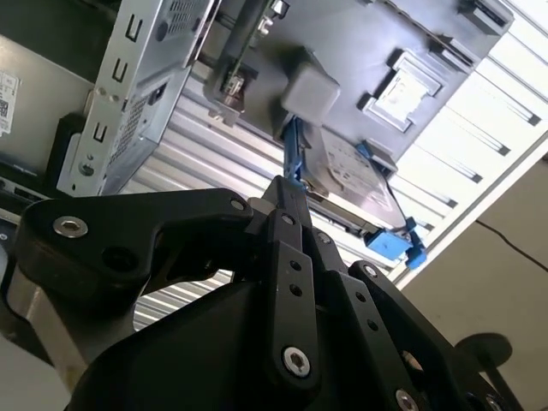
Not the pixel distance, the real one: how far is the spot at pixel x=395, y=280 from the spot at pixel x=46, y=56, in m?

0.455

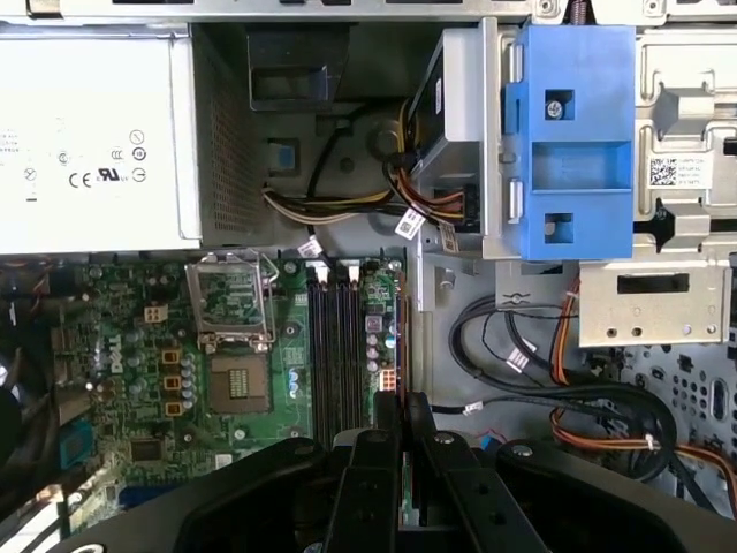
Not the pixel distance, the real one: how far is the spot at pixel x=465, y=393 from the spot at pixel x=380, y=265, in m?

0.117

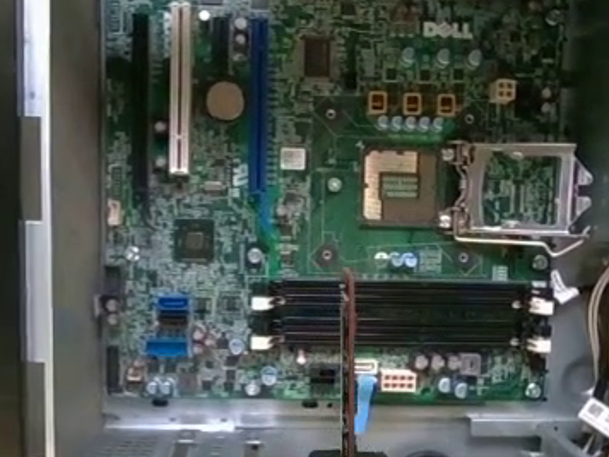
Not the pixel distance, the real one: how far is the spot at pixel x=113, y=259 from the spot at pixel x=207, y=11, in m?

0.138

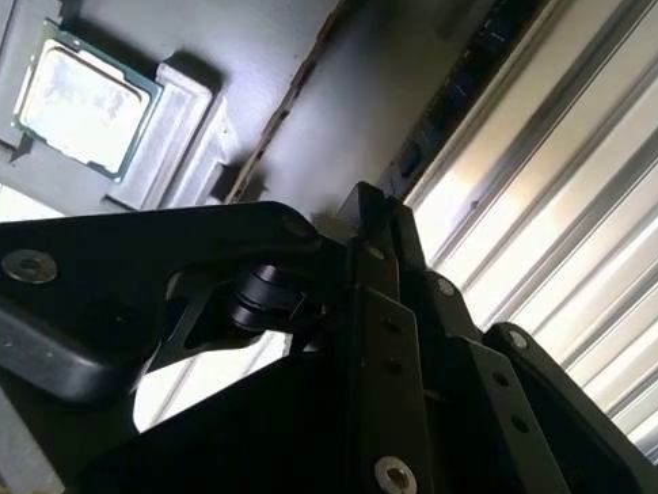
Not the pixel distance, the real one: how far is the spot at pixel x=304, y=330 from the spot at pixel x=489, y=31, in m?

0.107

